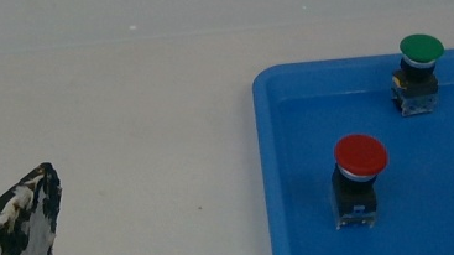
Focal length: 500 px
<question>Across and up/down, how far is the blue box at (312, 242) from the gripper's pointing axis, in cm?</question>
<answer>6.2 centimetres to the right / 24.8 centimetres down</answer>
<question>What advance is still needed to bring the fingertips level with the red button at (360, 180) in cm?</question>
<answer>about 19.0 centimetres</answer>
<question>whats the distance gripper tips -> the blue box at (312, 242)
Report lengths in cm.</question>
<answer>about 31.8 centimetres</answer>
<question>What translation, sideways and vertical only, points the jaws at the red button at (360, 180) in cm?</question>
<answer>9.1 centimetres to the right / 18.3 centimetres down</answer>
